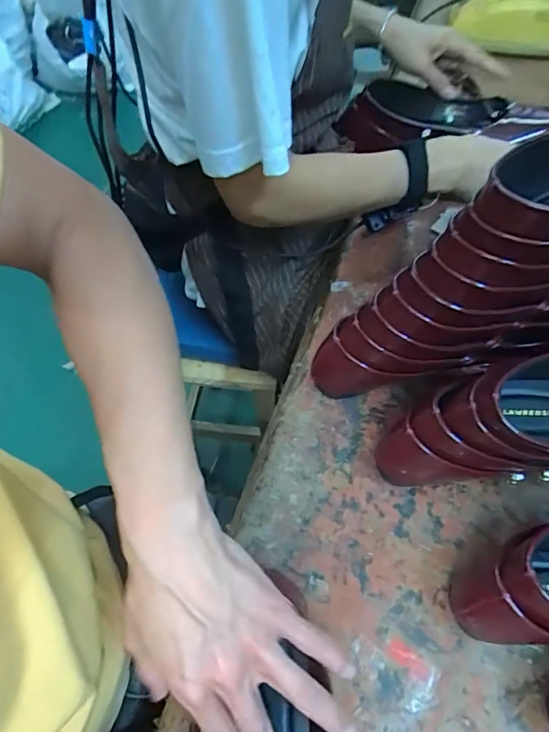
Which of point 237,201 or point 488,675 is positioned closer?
point 488,675

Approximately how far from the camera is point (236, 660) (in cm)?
25.8

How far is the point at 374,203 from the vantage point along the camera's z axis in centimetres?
51.2

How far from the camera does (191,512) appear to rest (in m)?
0.27

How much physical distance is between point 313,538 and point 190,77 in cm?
38.9

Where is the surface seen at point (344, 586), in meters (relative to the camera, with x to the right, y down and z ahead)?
(0.057, 0.181, 0.365)

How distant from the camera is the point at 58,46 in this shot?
229.6 centimetres

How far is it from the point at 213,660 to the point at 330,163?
454 mm

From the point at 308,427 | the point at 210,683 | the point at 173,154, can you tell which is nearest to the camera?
the point at 210,683

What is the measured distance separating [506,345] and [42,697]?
441mm

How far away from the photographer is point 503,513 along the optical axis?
0.40 meters

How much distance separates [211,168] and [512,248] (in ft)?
0.84

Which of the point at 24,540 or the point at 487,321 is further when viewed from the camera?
the point at 487,321

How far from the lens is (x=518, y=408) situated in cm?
36.2

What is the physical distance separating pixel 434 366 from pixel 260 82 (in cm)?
26.6

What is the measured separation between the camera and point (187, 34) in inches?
14.42

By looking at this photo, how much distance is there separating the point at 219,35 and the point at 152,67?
4.45 inches

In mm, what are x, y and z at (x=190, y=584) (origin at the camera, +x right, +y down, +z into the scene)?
(-49, 127, 258)

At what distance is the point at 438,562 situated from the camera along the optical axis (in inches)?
14.75

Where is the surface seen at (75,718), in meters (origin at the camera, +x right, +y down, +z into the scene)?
(-0.142, 0.251, 0.306)

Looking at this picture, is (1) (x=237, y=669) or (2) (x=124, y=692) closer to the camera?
(1) (x=237, y=669)

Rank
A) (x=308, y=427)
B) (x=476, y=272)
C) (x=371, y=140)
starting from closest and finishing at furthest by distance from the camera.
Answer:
1. (x=476, y=272)
2. (x=308, y=427)
3. (x=371, y=140)

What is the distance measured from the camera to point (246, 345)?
26.10 inches
